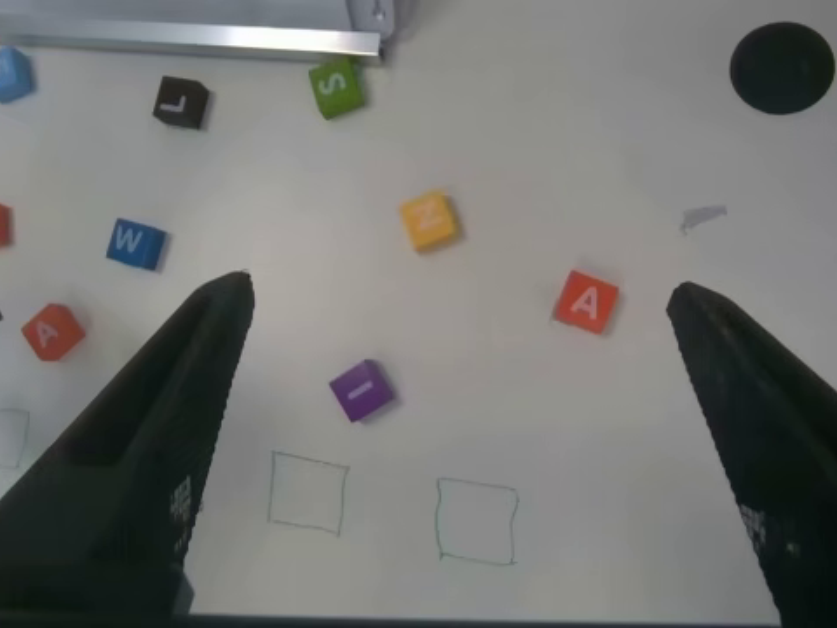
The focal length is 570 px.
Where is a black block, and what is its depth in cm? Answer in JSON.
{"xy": [176, 102], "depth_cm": 38.9}
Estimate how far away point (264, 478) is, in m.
0.374
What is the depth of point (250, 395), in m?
0.381
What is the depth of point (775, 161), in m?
0.343
